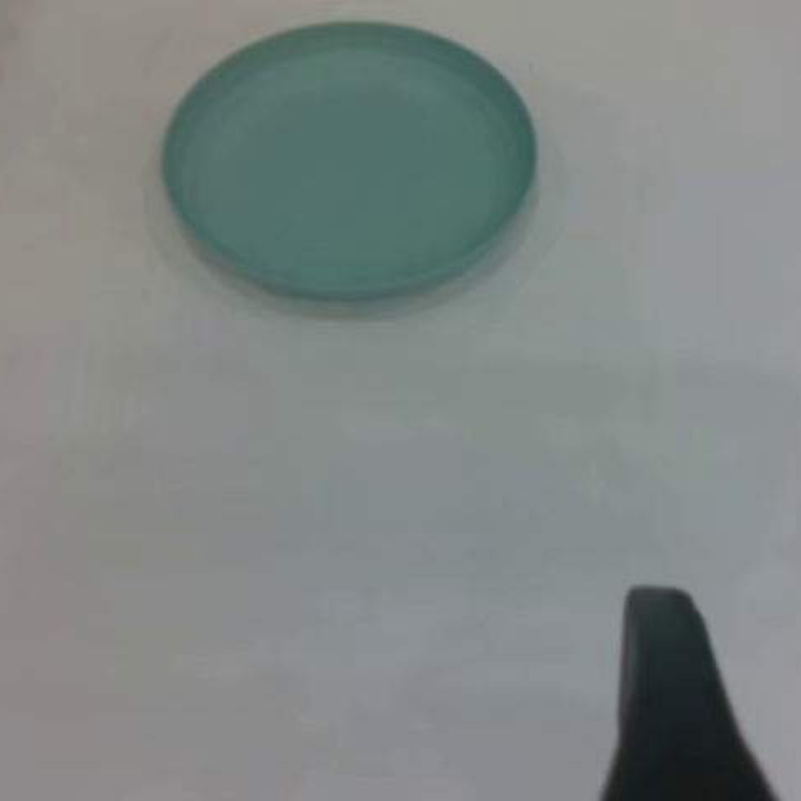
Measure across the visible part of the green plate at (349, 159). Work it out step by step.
Real size ≈ 20.4 cm
Opposite edges: (164, 161), (534, 161)
Size in pixels = 534 - 164 = 370 px
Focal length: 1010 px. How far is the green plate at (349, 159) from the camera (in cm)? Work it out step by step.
Distance = focal length × real size / size in pixels = 1010 × 20.4 / 370 = 55.7 cm
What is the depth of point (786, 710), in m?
0.425
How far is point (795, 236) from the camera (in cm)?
55.9
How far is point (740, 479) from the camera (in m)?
0.481
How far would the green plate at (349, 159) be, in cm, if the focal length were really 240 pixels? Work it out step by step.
Distance = focal length × real size / size in pixels = 240 × 20.4 / 370 = 13.2 cm
